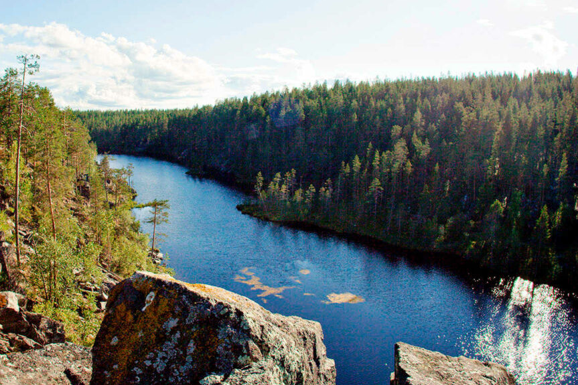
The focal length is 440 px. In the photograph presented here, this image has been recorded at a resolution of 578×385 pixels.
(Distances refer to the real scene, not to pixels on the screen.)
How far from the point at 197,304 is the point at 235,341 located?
94 cm

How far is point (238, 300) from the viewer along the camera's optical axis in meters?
9.25

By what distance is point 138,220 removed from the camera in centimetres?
6815

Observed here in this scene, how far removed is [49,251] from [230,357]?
25962 millimetres

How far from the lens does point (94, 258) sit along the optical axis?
120 ft

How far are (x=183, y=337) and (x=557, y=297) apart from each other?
74493mm

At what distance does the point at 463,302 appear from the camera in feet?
204

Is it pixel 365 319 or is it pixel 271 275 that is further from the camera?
pixel 271 275

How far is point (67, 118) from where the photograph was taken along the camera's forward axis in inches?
2477

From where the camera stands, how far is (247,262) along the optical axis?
226 feet

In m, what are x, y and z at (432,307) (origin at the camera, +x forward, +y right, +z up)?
(58.64, 18.17, -14.82)

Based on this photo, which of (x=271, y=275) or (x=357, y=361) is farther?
(x=271, y=275)

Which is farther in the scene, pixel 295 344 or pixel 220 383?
pixel 295 344

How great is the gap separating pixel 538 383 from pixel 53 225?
49228 mm

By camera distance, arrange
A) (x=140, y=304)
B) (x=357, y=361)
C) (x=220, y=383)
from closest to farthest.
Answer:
(x=220, y=383), (x=140, y=304), (x=357, y=361)

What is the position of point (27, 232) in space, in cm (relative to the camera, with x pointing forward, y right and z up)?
(4216, -2667, -405)

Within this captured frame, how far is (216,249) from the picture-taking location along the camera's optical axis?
7340cm

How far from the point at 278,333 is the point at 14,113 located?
1332 inches

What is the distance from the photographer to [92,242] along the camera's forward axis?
41.3 meters

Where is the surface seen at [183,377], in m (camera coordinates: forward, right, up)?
(7.11, -1.76, -3.05)

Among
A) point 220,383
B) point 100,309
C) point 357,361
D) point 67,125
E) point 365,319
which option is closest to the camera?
point 220,383

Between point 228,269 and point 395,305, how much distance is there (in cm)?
2362
